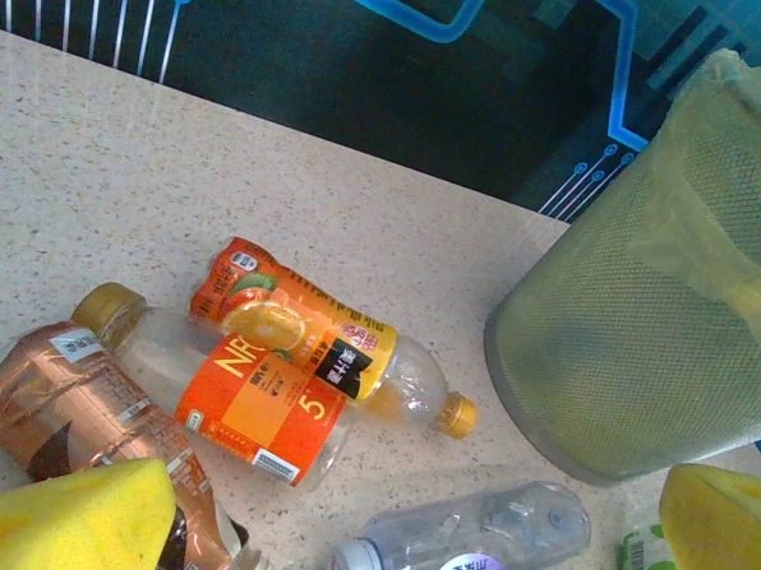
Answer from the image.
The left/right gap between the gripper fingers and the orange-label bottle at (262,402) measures 8 centimeters left.
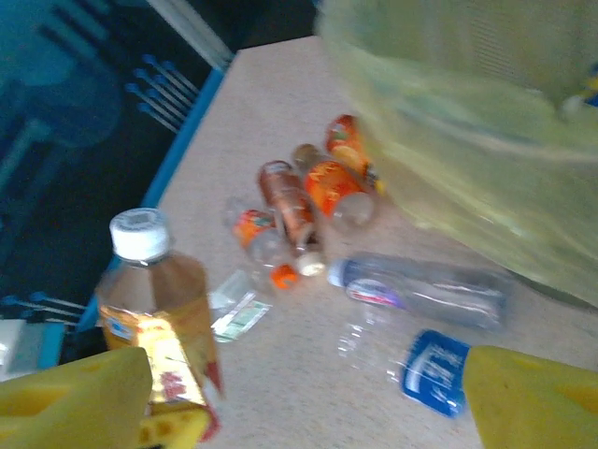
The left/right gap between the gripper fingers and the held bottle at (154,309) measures 8 centimeters left.
